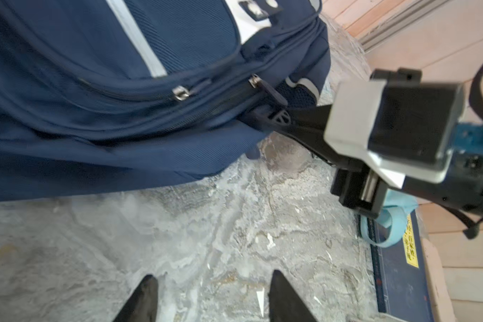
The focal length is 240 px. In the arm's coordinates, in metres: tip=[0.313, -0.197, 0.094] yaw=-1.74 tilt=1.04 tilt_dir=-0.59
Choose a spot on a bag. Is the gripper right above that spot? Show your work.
Bag: at (26, 76)
Where the gripper would land: (137, 279)
Gap right in the picture ≈ -0.080 m
Gap up in the picture ≈ 0.076 m
Picture right, in the arm's axes = (cos(yaw), sin(yaw)) = (cos(-1.74), sin(-1.74)) = (-0.168, -0.986)
Picture up, in the arm's axes = (-sin(yaw), cos(yaw)) = (0.986, -0.168)
Move = gap right · picture right + gap up · picture up = -0.080 · (-0.168, -0.986) + 0.076 · (0.986, -0.168) = (0.088, 0.066) m
Target = tip + move = (0.313, -0.197) + (0.088, 0.066) = (0.401, -0.131) m
Distance to move = √(0.088² + 0.066²) = 0.110 m
Lined up (within 0.02 m)? 0.110 ≥ 0.02, so no
